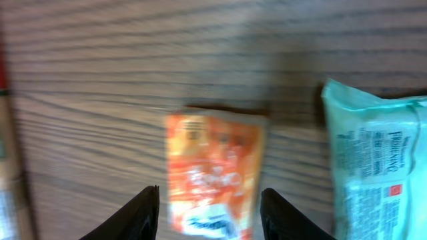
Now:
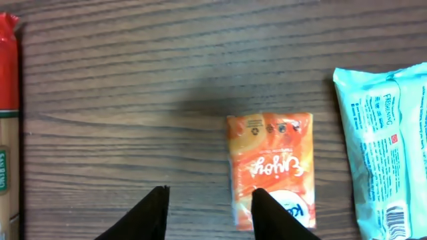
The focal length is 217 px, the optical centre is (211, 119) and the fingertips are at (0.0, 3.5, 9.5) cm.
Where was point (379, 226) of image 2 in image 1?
out of view
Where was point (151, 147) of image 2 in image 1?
[117, 137]
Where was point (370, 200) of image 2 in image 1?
out of view
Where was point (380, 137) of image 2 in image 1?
[372, 184]
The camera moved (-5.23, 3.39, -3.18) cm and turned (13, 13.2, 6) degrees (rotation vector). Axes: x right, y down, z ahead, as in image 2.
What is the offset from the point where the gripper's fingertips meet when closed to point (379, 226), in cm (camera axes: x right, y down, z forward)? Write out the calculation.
Same point in image 1: out of view, so can't triangulate
Estimated depth ≈ 14.2 cm
Right of the camera ≈ 11.2 cm
Down from the camera ≈ 7.1 cm
Offset = (right, down, depth) - fingertips = (11.2, 7.1, 14.2) - (0.0, 3.5, 9.5) = (11.2, 3.6, 4.7) cm
Is that point where the fingertips would close? no
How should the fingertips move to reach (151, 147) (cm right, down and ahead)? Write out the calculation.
Same point in image 1: (117, 137)
Lens distortion: small
Without the rotation = (117, 137) rotated by (-13, -13.2, -6) degrees = (48, 210)
Disparity in x = 48 - 151 = -103 px
Pixels from centre = 48 - 211 = -163 px
Depth = (focal length · move right - pixels from centre · move ahead) / disparity = (217 · (-5.23) - (-163) · (-3.18)) / (-103) = (-1134.91 - 518.34) / (-103) = -1653.25 / (-103) = 16.1 cm
Right of the camera = (x - centre x) · depth / focal length = (151 - 211) · 16.1 / 217 = -4.5 cm
Down from the camera = (y - centre y) · depth / focal length = (147 - 119) · 16.1 / 217 = 2.1 cm
Offset = (right, down, depth) - fingertips = (-4.5, 2.1, 16.1) - (0.0, 3.5, 9.5) = (-4.5, -1.4, 6.6) cm
Is that point where the fingertips would close? no
